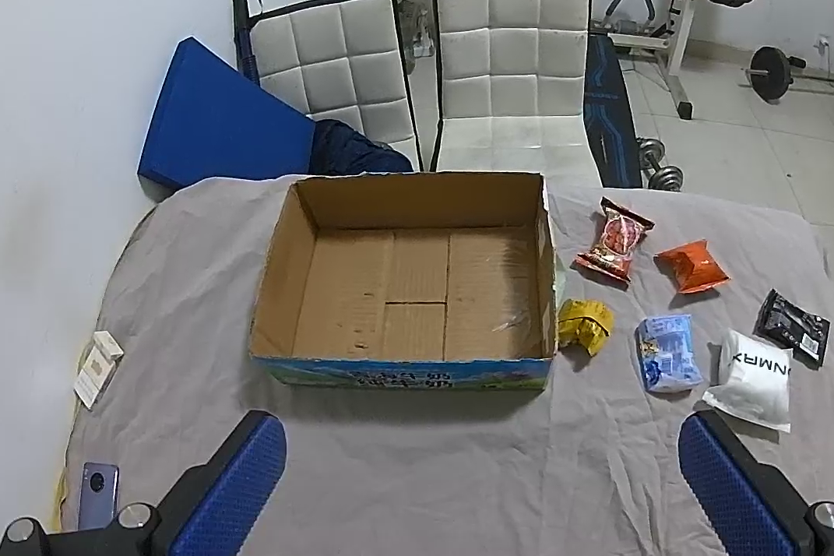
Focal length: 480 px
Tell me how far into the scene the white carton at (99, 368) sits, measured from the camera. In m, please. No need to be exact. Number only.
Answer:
0.52
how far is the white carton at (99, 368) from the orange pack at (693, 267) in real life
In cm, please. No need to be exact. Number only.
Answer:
85
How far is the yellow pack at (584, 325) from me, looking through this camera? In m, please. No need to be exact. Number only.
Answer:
0.55
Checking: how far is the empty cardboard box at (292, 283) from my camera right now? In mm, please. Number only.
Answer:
587
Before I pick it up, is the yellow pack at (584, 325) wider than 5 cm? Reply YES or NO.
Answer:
YES
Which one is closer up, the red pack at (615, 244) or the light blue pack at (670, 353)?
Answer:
light blue pack
